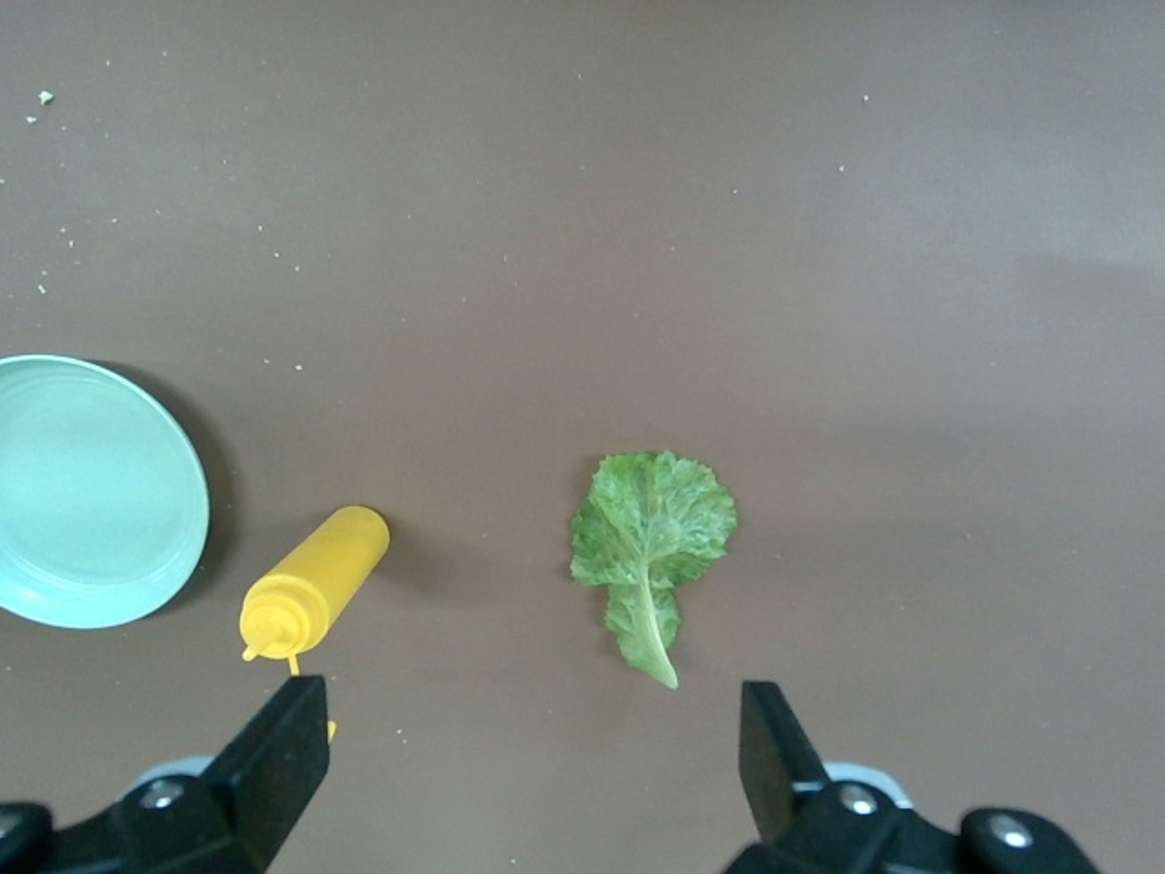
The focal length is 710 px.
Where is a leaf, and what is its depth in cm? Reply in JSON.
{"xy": [652, 523], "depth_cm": 50.2}
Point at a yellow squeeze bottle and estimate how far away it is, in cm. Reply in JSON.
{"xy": [293, 605], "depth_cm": 36.7}
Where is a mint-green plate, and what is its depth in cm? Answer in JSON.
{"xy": [102, 483], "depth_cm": 50.6}
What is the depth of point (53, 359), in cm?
46.3
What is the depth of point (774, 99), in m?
0.457
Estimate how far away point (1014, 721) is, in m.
0.564
